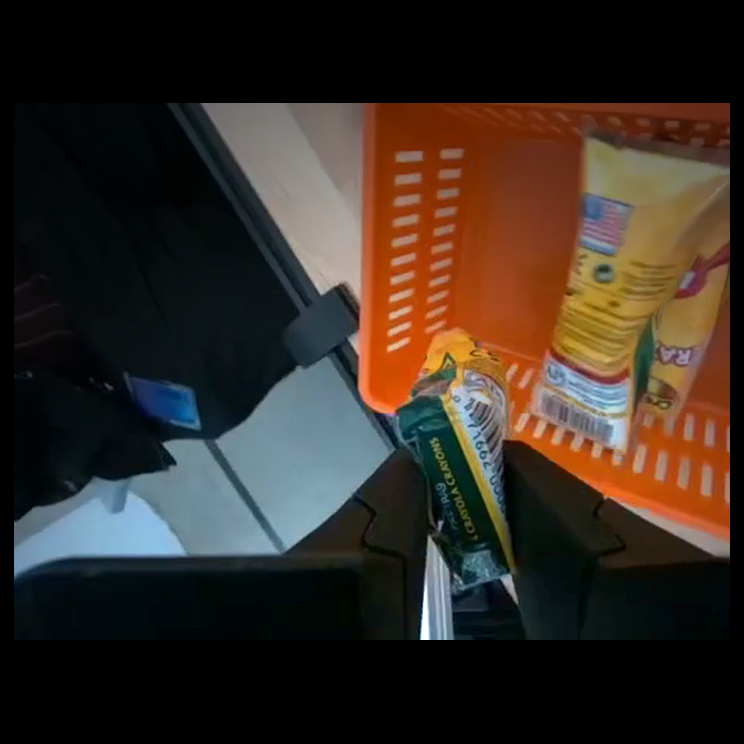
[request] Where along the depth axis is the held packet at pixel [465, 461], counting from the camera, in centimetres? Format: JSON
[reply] {"result_cm": 8.2}
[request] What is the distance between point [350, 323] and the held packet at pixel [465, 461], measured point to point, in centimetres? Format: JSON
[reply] {"result_cm": 18.0}
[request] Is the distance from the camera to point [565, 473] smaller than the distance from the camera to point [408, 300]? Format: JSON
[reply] {"result": true}
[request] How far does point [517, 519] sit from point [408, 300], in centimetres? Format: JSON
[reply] {"result_cm": 12.1}
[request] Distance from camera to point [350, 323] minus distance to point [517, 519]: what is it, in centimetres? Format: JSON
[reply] {"result_cm": 17.5}
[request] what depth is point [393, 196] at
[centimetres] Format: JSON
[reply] {"result_cm": 16.2}
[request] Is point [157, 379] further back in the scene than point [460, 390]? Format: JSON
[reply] {"result": true}
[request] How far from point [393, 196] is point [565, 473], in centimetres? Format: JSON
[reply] {"result_cm": 11.5}
